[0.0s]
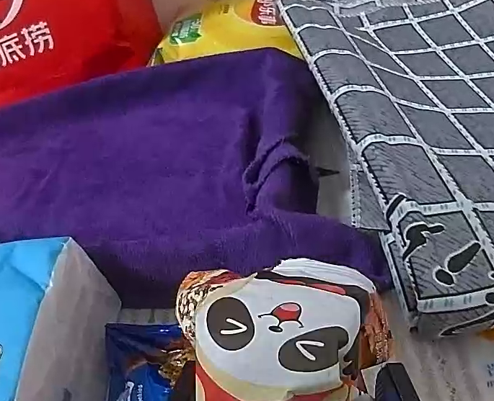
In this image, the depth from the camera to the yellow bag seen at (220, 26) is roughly 15 in.
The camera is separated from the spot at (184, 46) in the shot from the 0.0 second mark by 14 in.
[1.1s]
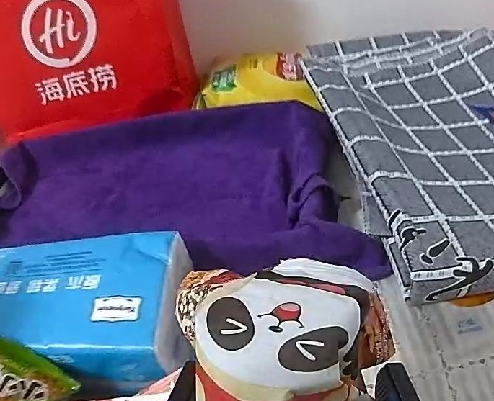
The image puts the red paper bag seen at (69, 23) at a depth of 16 in.
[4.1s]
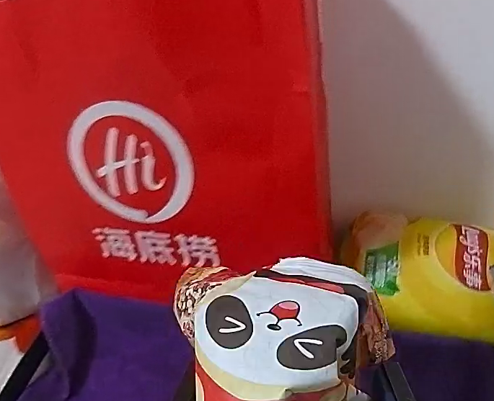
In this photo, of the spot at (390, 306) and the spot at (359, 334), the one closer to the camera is the spot at (359, 334).
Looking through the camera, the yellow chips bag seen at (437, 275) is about 12 in away.
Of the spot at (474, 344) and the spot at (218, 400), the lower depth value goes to the spot at (218, 400).
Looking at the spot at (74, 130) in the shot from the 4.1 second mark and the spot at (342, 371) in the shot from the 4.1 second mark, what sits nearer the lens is the spot at (342, 371) in the shot from the 4.1 second mark.
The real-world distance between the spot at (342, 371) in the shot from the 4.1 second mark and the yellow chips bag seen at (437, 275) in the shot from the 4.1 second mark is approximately 10 in.
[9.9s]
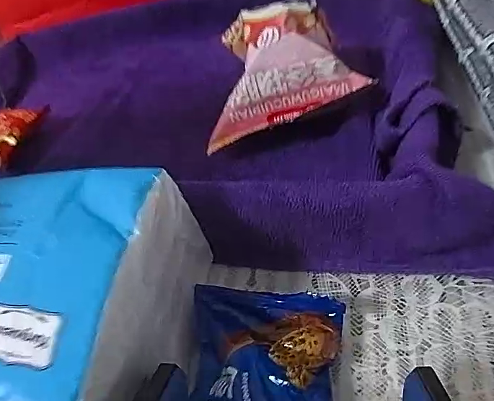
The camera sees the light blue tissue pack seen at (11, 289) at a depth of 4 in.
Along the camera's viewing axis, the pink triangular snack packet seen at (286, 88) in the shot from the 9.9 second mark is 8 in out.
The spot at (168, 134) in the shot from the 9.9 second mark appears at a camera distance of 9 in.
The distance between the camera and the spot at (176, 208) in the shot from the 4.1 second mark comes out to 11 in.
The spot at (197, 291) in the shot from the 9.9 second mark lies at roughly 6 in from the camera.
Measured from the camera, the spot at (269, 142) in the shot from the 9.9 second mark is 8 in away.
